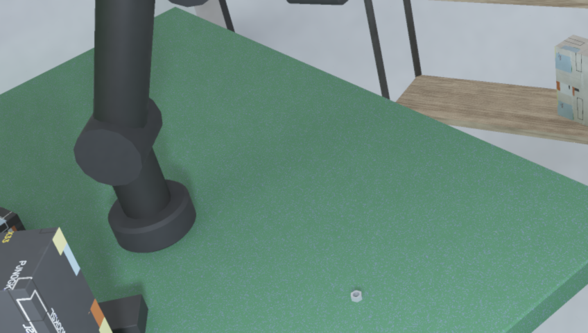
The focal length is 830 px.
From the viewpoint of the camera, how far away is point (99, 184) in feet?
3.353

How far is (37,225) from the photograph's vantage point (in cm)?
98.1

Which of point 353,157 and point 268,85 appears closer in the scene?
point 353,157

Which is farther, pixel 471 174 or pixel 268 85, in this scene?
pixel 268 85

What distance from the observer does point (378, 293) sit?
76.4cm

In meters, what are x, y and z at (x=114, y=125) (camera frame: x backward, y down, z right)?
(-0.811, -0.040, -0.176)

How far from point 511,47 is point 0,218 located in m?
2.042

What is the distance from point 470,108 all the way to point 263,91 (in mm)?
849

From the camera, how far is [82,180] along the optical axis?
1040 mm

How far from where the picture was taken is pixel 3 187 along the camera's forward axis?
106.8 centimetres

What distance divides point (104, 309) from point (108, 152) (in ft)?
0.502

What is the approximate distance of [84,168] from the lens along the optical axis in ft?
2.746

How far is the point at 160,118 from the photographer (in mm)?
875

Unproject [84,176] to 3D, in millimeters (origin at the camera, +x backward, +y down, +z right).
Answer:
(-1046, 13, -265)

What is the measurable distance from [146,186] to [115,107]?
0.103m

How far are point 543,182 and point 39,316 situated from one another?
0.511 metres

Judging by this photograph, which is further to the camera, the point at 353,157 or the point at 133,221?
the point at 353,157

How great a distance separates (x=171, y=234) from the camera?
0.881 meters

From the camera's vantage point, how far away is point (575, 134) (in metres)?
1.686

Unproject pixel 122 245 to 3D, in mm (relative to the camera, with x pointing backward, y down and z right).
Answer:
(-896, 85, -186)

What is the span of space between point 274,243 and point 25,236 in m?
0.302

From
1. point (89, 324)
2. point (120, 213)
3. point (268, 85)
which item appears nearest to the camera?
point (89, 324)

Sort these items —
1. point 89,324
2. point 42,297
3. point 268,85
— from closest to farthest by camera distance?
point 42,297 < point 89,324 < point 268,85
